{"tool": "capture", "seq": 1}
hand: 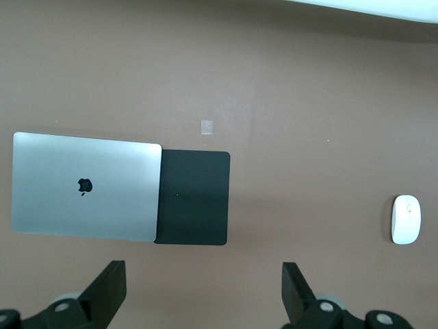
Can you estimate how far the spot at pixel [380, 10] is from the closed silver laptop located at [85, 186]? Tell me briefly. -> ~71.6 cm
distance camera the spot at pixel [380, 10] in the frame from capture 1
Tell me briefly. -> Close to 54.7 cm.
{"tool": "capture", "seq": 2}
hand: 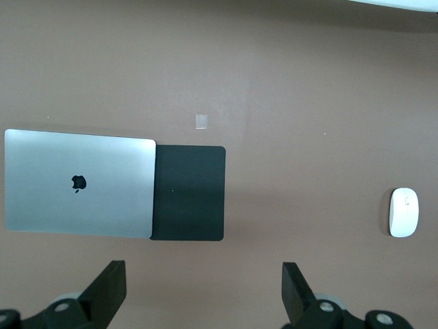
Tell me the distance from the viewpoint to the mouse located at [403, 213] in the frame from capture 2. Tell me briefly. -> About 57.4 cm.
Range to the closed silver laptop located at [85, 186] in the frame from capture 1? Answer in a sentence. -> The closed silver laptop located at [85, 186] in the frame from capture 1 sits about 55.2 cm away.
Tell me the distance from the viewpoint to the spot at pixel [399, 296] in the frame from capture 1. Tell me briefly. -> About 61.5 cm.
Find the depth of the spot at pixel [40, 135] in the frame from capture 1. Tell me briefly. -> Looks like 54.2 cm.
